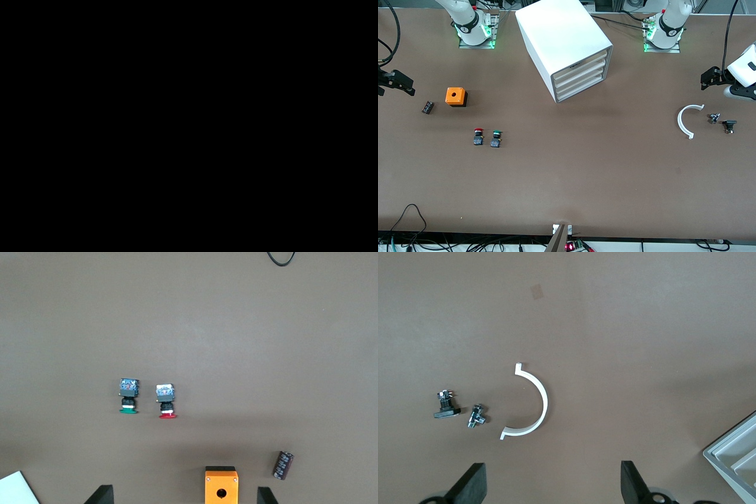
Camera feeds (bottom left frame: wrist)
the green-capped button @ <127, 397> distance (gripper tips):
16.8 in.
